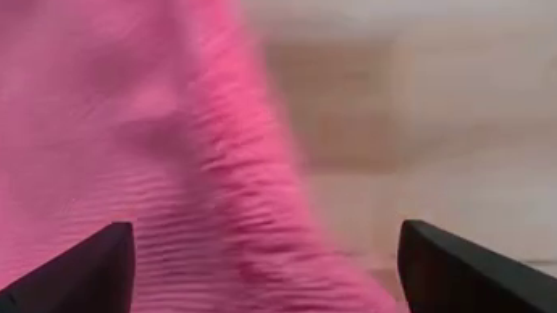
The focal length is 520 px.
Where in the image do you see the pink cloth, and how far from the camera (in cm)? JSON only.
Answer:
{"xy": [181, 186], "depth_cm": 14.2}

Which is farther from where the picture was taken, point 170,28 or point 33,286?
point 170,28

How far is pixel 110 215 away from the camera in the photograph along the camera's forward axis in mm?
144

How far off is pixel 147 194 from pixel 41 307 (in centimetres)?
7.9

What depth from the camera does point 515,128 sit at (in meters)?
0.16

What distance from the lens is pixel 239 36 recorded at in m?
0.15

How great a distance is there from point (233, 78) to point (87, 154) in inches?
1.84

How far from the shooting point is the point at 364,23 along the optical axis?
15.6 centimetres

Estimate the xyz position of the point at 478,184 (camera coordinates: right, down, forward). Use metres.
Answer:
(0.056, 0.008, 0.157)

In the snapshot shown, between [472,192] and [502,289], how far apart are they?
3.27 inches

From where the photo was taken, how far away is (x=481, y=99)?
15.7cm

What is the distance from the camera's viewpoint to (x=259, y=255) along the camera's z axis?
0.14 meters

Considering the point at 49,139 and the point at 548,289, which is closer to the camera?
the point at 548,289

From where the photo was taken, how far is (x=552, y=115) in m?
0.16

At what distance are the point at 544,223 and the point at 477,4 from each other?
0.214ft

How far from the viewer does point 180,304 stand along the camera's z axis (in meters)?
0.14

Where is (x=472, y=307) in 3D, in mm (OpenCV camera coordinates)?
(29, 23, 84)
